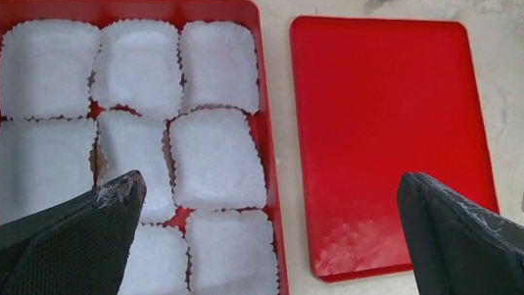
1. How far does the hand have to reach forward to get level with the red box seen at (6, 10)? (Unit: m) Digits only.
0.18
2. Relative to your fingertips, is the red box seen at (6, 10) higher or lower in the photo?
higher
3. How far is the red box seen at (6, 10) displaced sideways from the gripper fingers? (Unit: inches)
8 to the left
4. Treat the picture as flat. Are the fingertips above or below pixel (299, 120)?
below
